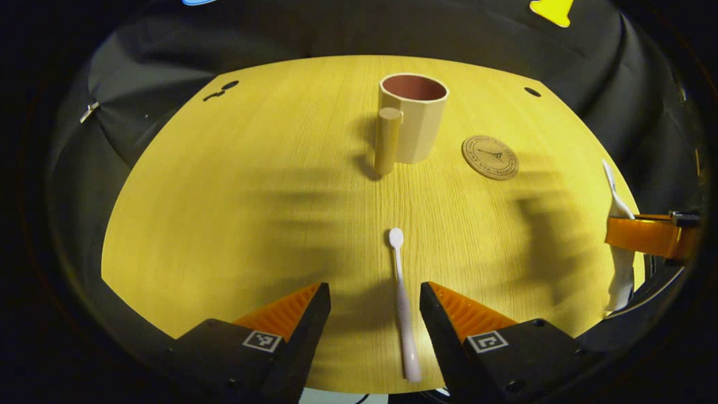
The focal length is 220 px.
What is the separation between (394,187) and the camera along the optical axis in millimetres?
251

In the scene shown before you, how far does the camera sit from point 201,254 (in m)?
0.212

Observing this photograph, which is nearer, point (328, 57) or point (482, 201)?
point (482, 201)

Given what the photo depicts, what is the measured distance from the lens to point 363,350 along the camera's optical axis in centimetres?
15.9

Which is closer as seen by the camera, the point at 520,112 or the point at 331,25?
the point at 520,112

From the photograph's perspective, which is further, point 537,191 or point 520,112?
point 520,112

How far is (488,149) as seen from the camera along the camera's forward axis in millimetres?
276

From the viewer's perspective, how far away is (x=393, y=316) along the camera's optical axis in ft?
0.579

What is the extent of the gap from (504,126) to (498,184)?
0.157 meters

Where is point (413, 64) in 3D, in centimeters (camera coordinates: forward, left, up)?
(43.8, -13.0, 39.0)

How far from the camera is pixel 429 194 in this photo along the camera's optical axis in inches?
9.57

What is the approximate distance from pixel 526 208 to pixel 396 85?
0.796ft

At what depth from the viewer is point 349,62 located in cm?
45.2

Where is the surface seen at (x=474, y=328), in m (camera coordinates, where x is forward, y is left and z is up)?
(0.078, -0.053, -0.071)

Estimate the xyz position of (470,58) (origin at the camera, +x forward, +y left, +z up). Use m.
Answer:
(0.434, -0.308, 0.459)

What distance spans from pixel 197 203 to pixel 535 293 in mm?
449

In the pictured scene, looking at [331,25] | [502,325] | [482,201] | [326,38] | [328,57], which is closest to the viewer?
[502,325]

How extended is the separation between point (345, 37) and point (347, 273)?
0.598 m

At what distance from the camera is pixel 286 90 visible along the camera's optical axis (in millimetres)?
387

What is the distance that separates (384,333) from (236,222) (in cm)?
21.2

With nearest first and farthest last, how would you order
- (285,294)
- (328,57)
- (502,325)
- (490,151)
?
(502,325)
(285,294)
(490,151)
(328,57)

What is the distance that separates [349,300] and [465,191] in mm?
191

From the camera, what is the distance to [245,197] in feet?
0.830
